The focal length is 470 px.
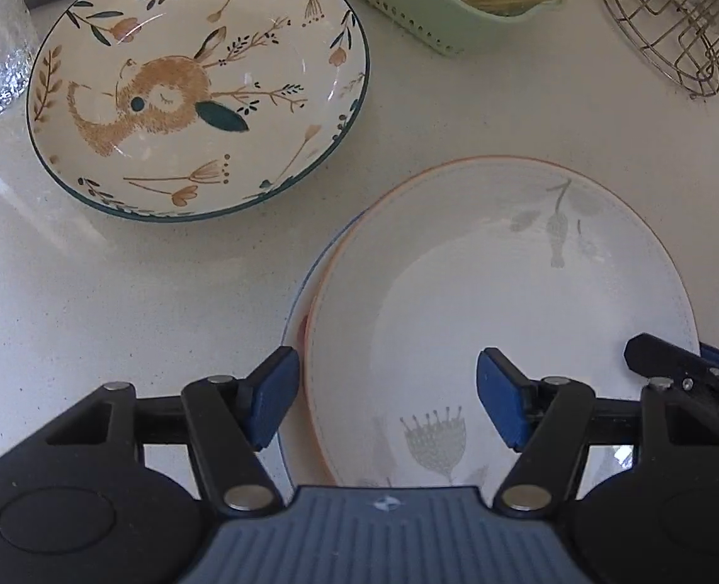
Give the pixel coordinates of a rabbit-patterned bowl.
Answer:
(198, 86)

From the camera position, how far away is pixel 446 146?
251 millimetres

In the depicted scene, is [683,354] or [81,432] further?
[683,354]

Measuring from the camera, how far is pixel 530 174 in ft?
0.645

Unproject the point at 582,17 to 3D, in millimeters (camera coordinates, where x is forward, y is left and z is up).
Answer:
(314, -185, 227)

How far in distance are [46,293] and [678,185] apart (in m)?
0.410

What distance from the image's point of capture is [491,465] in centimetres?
20.2

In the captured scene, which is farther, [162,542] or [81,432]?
[81,432]

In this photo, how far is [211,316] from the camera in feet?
0.677

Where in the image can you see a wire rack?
(680, 36)

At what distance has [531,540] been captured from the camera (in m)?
0.052

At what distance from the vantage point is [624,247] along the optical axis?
0.660ft

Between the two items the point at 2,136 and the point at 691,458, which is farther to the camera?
the point at 2,136

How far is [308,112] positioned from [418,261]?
99mm

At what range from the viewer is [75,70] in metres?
0.205

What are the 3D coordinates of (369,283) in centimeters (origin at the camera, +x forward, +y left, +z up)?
(18.9, -0.4, 0.3)

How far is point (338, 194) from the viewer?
232 millimetres

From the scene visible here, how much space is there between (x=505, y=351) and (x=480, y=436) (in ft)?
0.138

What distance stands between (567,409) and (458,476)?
12.6cm
